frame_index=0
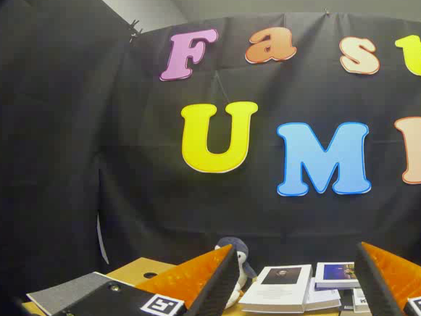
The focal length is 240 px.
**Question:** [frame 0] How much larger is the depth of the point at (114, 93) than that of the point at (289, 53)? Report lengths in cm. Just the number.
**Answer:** 24.9

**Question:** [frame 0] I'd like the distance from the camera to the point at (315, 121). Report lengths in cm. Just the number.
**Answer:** 84.1

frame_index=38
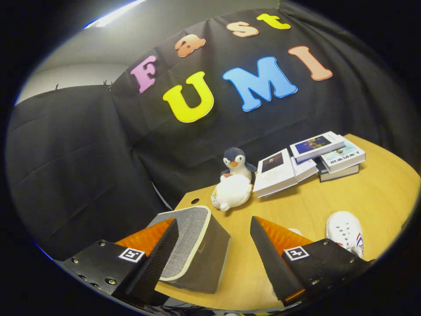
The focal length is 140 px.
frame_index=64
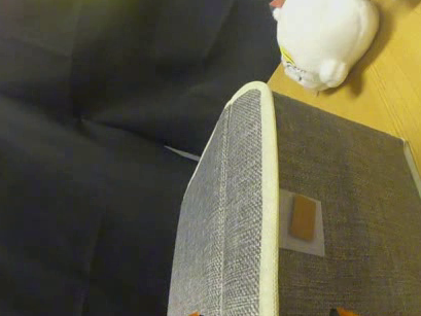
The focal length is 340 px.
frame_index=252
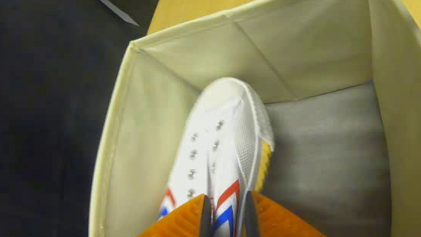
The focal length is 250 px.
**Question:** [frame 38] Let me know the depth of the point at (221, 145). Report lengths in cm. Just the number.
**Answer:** 88.9

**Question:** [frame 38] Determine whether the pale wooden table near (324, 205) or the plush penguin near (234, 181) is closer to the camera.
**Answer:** pale wooden table

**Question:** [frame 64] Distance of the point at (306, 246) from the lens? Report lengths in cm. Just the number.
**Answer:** 17.3

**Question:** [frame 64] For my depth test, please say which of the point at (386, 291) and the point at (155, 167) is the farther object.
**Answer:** point at (155, 167)

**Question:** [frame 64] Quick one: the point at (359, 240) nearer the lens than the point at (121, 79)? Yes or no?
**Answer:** yes

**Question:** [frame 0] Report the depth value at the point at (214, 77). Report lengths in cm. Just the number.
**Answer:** 103.8

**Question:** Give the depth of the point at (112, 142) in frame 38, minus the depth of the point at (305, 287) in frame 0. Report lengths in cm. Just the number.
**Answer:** 39.0

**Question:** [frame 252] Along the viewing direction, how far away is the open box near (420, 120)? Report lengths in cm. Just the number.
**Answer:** 9.7

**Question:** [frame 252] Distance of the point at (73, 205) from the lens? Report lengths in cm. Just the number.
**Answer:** 64.0

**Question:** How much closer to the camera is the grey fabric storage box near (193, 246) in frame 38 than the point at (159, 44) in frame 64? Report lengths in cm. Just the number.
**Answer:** 62.7

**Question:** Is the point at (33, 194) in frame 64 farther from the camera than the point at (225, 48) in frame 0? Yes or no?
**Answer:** no

